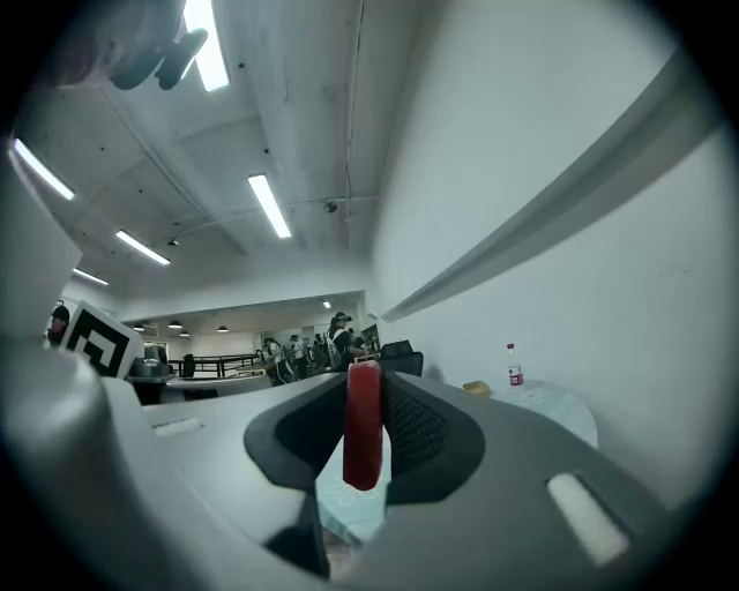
**Question:** Quick one: depth of the red-capped bottle seen at <513, 367>, in m? Digits only.
**Answer:** 0.63

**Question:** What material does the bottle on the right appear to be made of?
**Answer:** Clear plastic

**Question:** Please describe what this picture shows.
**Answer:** A fisheye view from a gripper shows a red elongated object between its jaws, with a bottle on a pale surface to the right and several people in the background of a large white room lit by ceiling strip lights.

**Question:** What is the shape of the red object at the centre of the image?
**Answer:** The red object has an elongated, roughly rectangular block shape.

